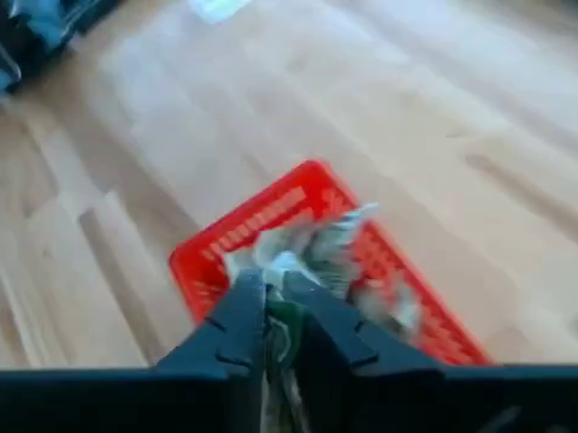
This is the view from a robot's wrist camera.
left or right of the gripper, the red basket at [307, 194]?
Right.

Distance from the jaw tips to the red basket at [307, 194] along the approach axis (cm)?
Approx. 14.1 cm.

